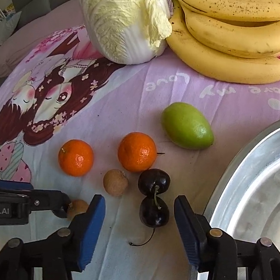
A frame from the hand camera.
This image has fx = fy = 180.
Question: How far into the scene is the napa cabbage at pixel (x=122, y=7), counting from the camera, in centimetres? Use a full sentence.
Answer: The napa cabbage at pixel (x=122, y=7) appears at a camera distance of 13.4 centimetres.

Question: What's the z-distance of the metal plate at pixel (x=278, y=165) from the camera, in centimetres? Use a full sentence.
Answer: The metal plate at pixel (x=278, y=165) sits 12.6 centimetres from the camera.

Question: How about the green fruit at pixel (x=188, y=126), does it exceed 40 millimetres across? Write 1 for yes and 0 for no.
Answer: 1

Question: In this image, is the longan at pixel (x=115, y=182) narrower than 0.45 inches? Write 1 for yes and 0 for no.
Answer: 0

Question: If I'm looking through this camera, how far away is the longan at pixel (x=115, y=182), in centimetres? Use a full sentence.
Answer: The camera sees the longan at pixel (x=115, y=182) at a depth of 15.7 centimetres.

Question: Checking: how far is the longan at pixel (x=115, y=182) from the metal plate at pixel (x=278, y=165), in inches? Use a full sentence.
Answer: The 3D distance between the longan at pixel (x=115, y=182) and the metal plate at pixel (x=278, y=165) comes to 6.1 inches.

